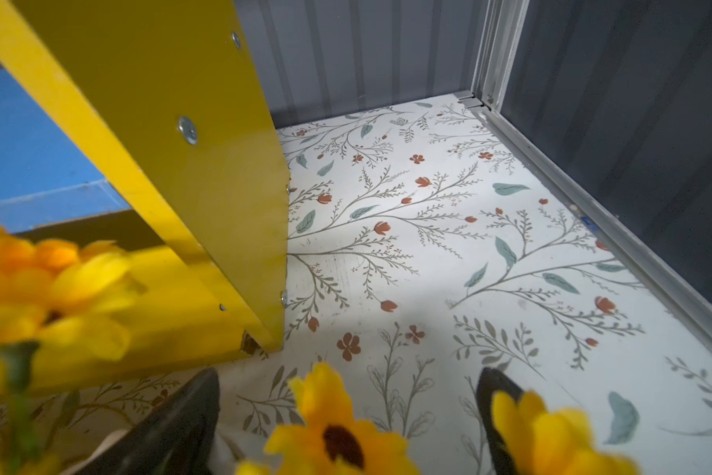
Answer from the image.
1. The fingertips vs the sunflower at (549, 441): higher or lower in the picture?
Higher.
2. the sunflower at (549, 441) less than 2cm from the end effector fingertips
No.
